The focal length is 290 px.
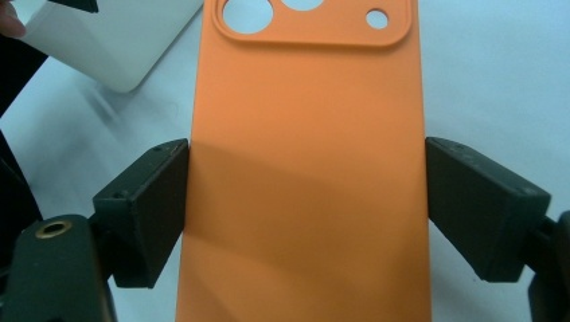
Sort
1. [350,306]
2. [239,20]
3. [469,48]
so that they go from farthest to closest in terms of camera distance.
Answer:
1. [239,20]
2. [469,48]
3. [350,306]

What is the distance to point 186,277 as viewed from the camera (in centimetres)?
8.1

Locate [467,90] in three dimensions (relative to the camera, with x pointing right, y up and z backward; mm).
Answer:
(100, 39, -159)

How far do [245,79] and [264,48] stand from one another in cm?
1.1

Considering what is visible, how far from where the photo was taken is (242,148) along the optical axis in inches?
3.22

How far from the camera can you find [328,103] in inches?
3.29

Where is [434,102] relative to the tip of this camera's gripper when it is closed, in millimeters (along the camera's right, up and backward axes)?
(76, 39, -52)

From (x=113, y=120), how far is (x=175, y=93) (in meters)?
0.079

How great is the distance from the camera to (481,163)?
71 millimetres

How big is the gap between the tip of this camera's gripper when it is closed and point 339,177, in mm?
32

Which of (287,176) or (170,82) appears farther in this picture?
(170,82)

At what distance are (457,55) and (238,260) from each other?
0.552 ft

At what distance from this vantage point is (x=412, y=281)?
7.7 centimetres

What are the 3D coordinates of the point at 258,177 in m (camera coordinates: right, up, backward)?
(-0.007, -0.005, -0.081)

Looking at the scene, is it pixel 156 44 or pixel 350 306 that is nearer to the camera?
pixel 350 306

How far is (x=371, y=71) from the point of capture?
8.5 cm

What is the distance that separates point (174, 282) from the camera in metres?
0.194

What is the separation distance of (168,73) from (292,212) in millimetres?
249

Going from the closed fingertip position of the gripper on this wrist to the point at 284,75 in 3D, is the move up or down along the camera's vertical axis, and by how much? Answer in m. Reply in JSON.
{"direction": "up", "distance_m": 0.031}

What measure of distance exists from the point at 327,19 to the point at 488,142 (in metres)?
0.112

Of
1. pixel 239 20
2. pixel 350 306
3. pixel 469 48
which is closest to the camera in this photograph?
pixel 350 306

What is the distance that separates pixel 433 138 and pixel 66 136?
1.199ft

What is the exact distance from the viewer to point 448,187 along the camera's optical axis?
0.251 feet

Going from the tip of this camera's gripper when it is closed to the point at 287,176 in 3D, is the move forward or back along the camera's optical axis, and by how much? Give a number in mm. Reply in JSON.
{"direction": "back", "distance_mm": 32}

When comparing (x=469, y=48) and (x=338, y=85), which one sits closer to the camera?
(x=338, y=85)

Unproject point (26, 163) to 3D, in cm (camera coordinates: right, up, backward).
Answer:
(-29.7, -0.3, -33.4)

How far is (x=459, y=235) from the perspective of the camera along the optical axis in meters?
0.074
